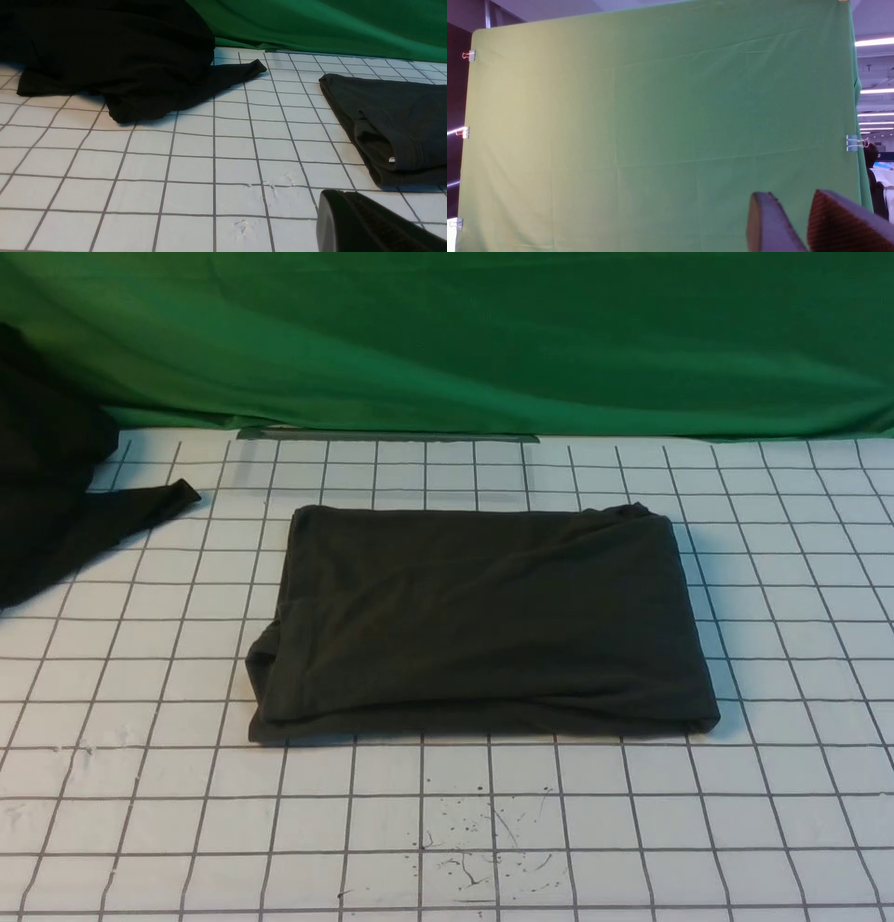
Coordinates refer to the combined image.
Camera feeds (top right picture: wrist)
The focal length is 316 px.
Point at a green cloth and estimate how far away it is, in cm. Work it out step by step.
Location: (657, 122)
Edges: (466, 126), (858, 126)
Span in pixels = 858 - 466 = 392 px
True span: about 88.8 cm
Depth = focal length * true span / span in pixels = 316 * 88.8 / 392 = 71.6 cm
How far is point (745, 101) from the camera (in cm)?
62.4
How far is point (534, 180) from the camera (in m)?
0.747
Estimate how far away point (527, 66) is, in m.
0.766
